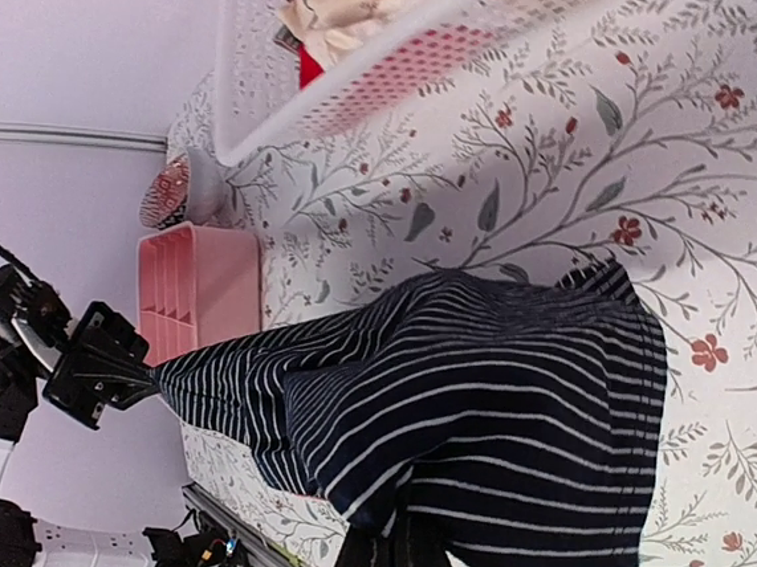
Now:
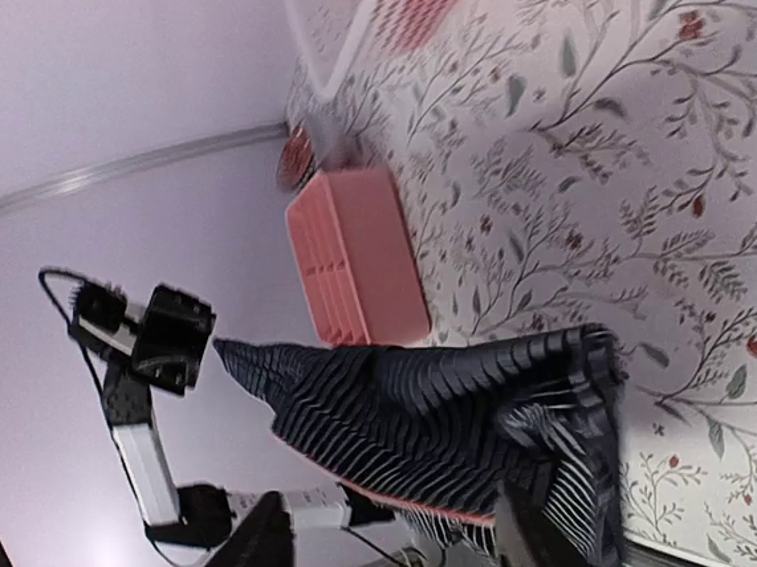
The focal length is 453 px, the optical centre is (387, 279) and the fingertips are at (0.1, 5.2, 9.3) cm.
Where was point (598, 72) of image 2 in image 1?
[516, 237]
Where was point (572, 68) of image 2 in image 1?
[487, 222]
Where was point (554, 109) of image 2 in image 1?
[457, 254]
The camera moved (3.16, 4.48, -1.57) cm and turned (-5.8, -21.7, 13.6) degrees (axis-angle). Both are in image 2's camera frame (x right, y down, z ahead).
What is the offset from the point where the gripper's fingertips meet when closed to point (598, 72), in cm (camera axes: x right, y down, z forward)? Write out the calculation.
Same point in image 1: (516, 237)
Lens distortion: too large to triangulate
Depth ≈ 22.8 cm
Right of the camera ≈ 12.5 cm
Down from the camera ≈ -12.2 cm
From the fingertips = (right, down, depth) - fingertips = (12.5, -12.2, 22.8) - (0.1, 5.2, 9.3) = (12.4, -17.4, 13.5) cm
Between the fingers? no
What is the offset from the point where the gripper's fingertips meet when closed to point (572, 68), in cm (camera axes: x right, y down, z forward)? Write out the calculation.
Same point in image 1: (487, 222)
Lens distortion: too large to triangulate
Depth ≈ 24.5 cm
Right of the camera ≈ 11.5 cm
Down from the camera ≈ -13.2 cm
From the fingertips = (right, down, depth) - fingertips = (11.5, -13.2, 24.5) - (0.1, 5.2, 9.3) = (11.4, -18.4, 15.2) cm
Between the fingers? no
